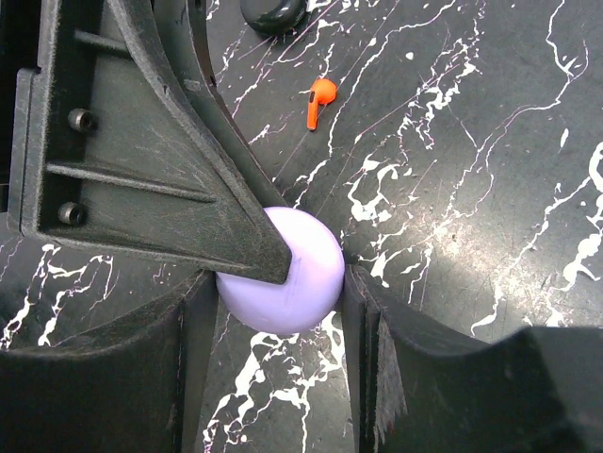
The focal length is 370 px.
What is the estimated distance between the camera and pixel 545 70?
8.28 inches

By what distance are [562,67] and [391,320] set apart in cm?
20.8

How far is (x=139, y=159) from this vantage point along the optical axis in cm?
12.0

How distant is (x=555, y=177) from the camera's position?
0.670 feet

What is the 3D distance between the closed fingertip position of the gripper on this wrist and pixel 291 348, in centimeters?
11.0

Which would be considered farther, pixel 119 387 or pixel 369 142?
pixel 369 142

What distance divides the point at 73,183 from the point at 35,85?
0.098ft

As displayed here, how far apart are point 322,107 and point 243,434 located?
0.741ft

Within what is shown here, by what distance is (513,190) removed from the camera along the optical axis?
210 millimetres

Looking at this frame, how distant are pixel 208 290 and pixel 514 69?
0.214m

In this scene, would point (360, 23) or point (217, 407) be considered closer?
point (217, 407)

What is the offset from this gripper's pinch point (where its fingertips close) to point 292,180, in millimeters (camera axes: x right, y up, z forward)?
(2, 50, 102)

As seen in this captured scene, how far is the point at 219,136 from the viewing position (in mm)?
145

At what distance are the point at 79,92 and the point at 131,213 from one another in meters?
0.040

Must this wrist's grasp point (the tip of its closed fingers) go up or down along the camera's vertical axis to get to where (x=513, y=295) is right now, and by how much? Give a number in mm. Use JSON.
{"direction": "down", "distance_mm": 20}

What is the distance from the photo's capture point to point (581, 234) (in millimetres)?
198

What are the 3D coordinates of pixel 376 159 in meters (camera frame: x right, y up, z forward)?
(0.047, 0.044, 0.236)

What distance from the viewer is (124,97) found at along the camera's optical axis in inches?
4.52

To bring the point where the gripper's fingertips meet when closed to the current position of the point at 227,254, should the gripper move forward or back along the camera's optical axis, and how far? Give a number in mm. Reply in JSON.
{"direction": "back", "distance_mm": 24}

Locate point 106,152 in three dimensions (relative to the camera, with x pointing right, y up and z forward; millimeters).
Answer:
(-63, 25, 120)

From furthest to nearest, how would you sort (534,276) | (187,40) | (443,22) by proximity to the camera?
(443,22)
(534,276)
(187,40)

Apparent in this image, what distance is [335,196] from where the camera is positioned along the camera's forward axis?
242 millimetres

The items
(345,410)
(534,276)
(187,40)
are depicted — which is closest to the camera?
(345,410)

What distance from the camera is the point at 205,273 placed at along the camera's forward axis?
12.6cm

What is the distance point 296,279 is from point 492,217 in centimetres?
14.0

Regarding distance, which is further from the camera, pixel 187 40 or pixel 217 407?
pixel 187 40

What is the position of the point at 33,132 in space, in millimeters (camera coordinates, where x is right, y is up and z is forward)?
(-77, 28, 105)
